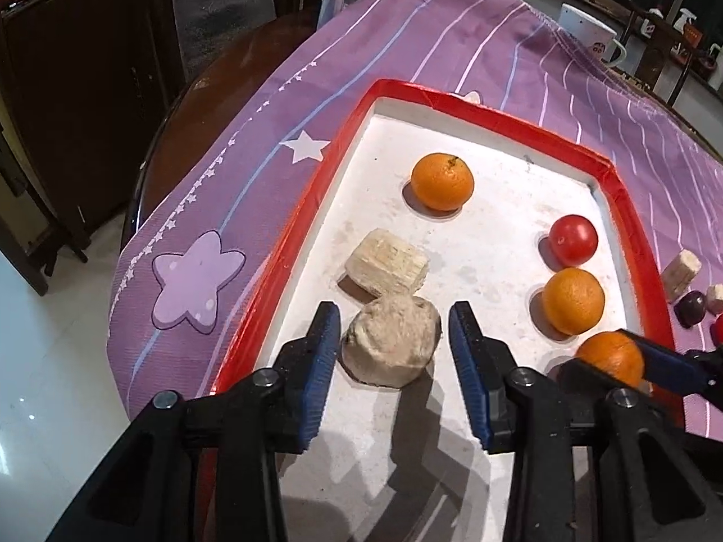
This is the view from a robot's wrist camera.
1. In image coordinates, is the red tomato at (572, 234) located right or left of the orange at (441, 181)? Answer in JSON.
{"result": "right"}
2. Which horizontal direction does the red-rimmed white tray at (395, 485) take toward the red tomato at (572, 234) in this image, right or left? Answer in JSON.
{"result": "right"}
3. does moving the red-rimmed white tray at (395, 485) to the orange at (441, 181) mean bringing it closer to the camera or farther from the camera? Answer in JSON.
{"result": "farther"}
4. Would the orange at (441, 181) be narrow enough to fit between fingers spread 0.8 inches apart? Answer in JSON.
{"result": false}
5. With the red tomato at (572, 234) as the destination, does the red-rimmed white tray at (395, 485) travel closer to the camera or farther from the camera? Answer in JSON.
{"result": "farther"}
6. To put the red tomato at (572, 234) at the red-rimmed white tray at (395, 485), which way in the frame must it move? Answer with up or down. Answer in JSON.
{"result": "down"}
7. Is the red-rimmed white tray at (395, 485) down or up from the orange at (441, 181) as it appears in the image? Answer in JSON.
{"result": "down"}
